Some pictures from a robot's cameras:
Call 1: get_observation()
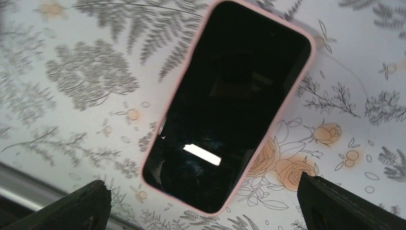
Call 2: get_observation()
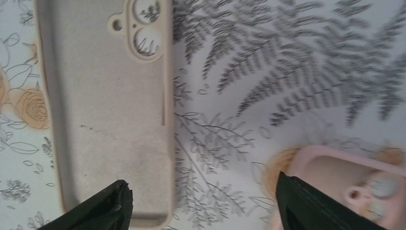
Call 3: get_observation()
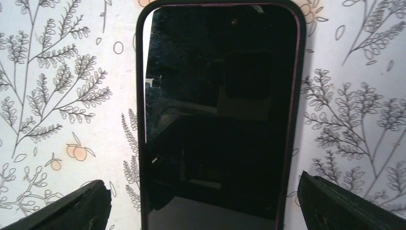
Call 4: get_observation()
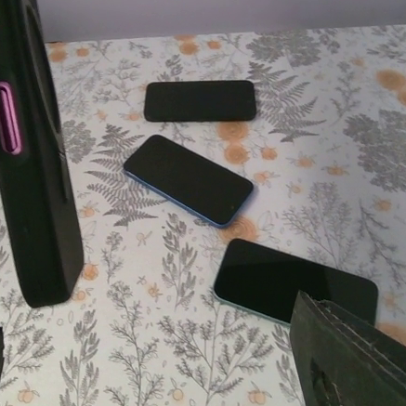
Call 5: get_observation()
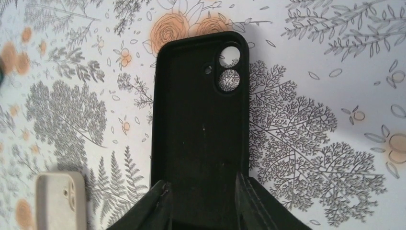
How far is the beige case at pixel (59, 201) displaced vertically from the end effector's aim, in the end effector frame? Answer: Moving 116mm down aligns it.
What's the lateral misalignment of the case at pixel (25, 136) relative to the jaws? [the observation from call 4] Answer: 33mm to the left, roughly.
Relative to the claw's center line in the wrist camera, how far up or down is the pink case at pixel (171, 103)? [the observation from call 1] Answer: 17mm up in the wrist view.
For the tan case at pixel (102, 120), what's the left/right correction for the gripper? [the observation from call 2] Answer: My estimate is 68mm to the left.
